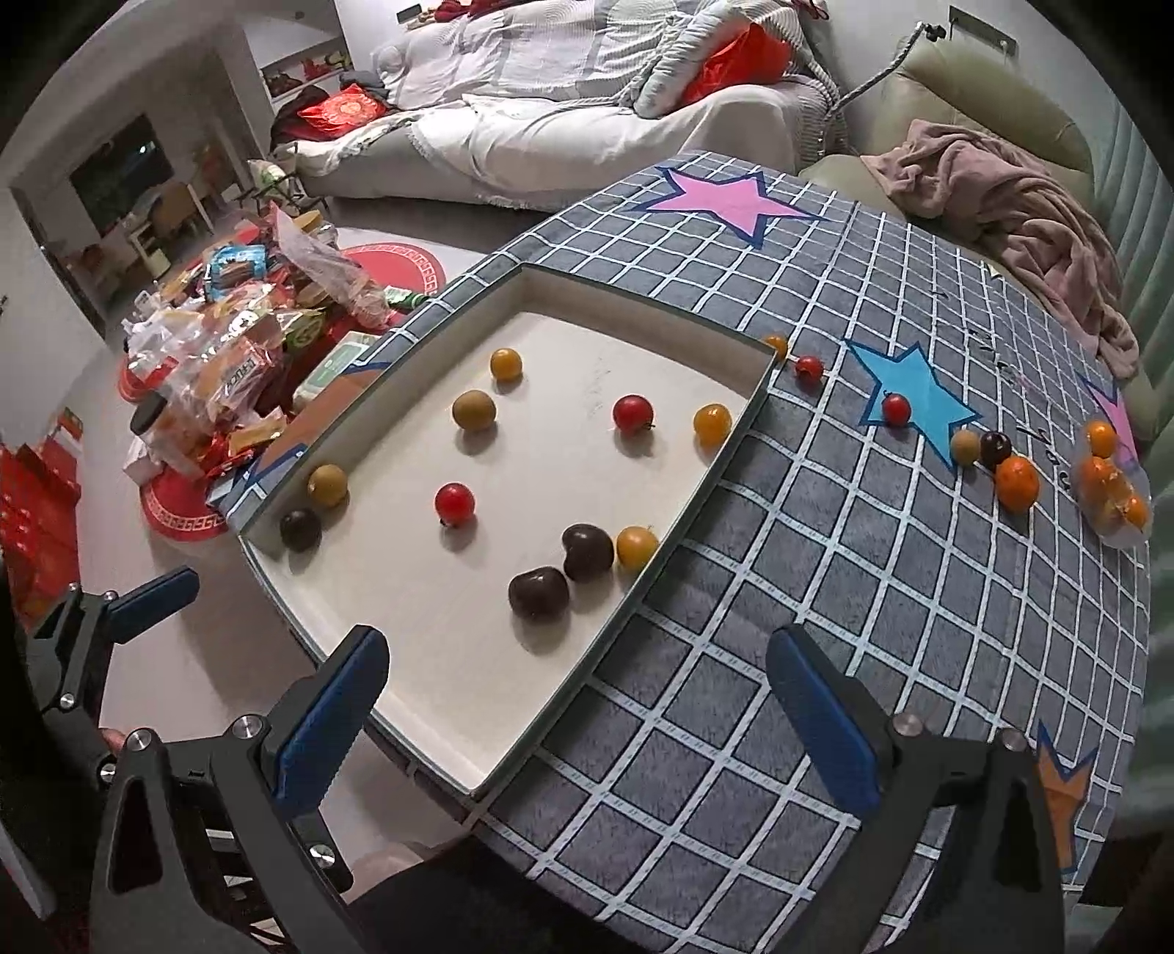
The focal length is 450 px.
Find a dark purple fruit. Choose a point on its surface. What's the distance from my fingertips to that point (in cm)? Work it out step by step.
Where the fingertips would meet: at (579, 626), depth ≈ 12.9 cm
Dark purple fruit: at (588, 548), depth ≈ 21.1 cm
Forward = object depth - fingertip depth = 21.1 - 12.9 = 8.2 cm
Right of the fingertips ≈ 0.5 cm
Down from the fingertips ≈ -1.5 cm
Distance = sqrt(forward^2 + right^2 + down^2) = sqrt(8.2^2 + 0.5^2 + (-1.5)^2) = 8.4 cm
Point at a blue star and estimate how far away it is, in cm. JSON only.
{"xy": [939, 412], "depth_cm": 25.3}
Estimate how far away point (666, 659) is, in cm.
20.3
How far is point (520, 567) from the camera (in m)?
0.23
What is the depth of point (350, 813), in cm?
62.5
